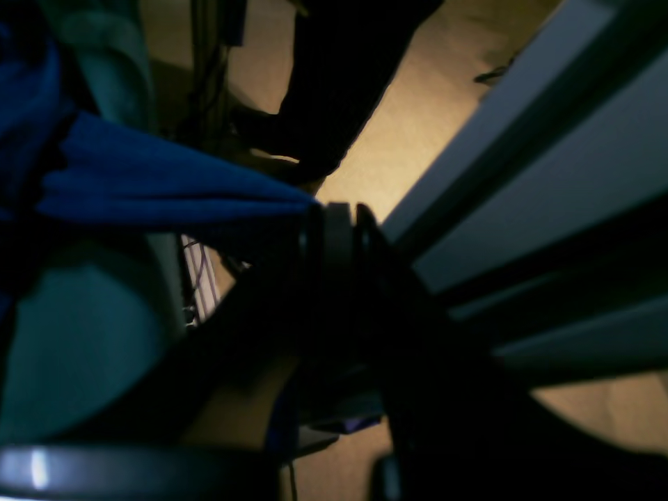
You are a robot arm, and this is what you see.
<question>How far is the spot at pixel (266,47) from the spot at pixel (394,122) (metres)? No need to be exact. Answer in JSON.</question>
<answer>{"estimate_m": 0.6}</answer>
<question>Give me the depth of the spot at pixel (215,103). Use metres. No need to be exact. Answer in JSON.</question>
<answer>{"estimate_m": 1.3}</answer>
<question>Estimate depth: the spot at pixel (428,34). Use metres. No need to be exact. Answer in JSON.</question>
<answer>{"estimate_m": 1.8}</answer>
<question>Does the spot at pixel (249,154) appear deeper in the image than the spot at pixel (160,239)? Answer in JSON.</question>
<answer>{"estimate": true}</answer>
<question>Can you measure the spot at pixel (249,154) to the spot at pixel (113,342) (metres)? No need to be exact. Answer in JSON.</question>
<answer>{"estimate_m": 1.2}</answer>
